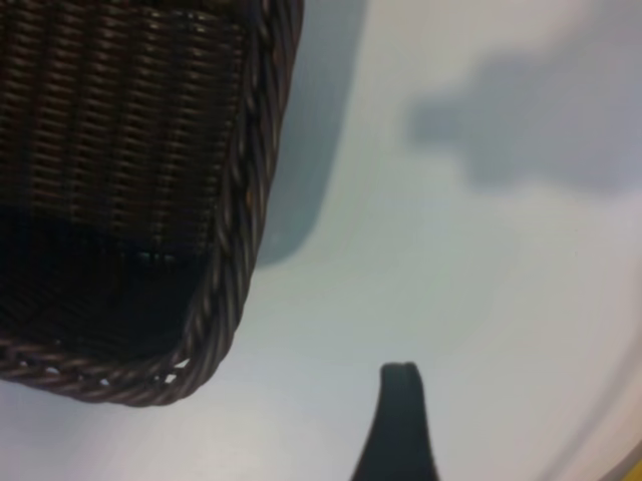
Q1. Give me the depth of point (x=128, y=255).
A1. Its depth is about 0.275 meters.

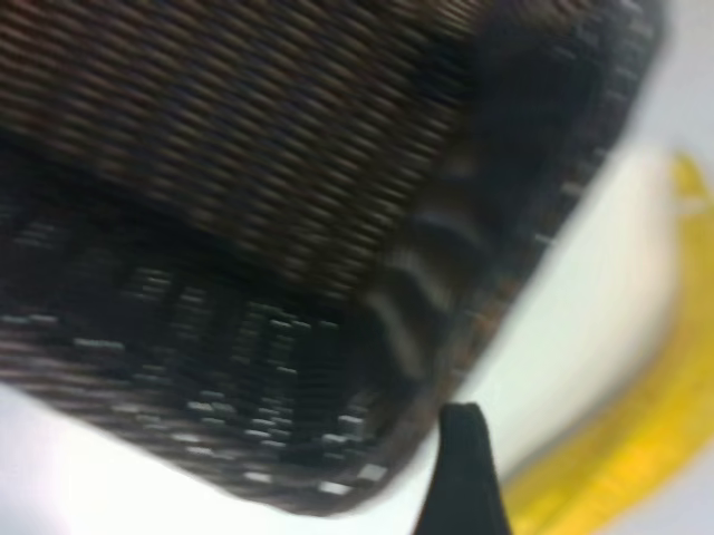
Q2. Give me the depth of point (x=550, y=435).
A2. Its depth is about 0.278 meters.

